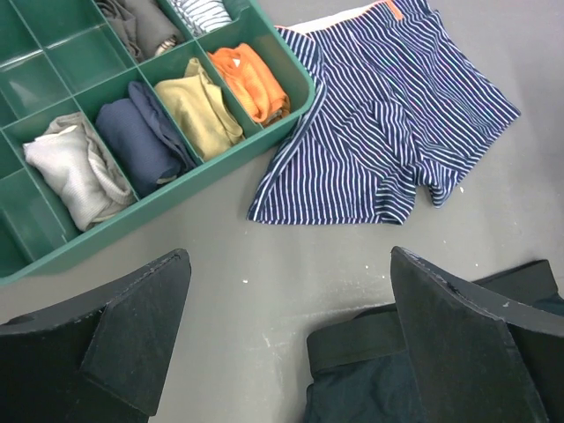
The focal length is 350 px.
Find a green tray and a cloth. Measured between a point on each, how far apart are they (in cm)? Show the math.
Green tray: at (65, 63), depth ~ 35.3 cm
Cloth: at (69, 154), depth ~ 28.7 cm
Difference in the image plane ~ 11.6 cm
Depth difference = 35.3 - 28.7 = 6.6 cm
Distance = sqrt(difference in the image plane**2 + depth difference**2) = sqrt(11.6**2 + 6.6**2) = 13.3 cm
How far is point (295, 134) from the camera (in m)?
0.356
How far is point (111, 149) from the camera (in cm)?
30.9
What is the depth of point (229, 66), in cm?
32.7
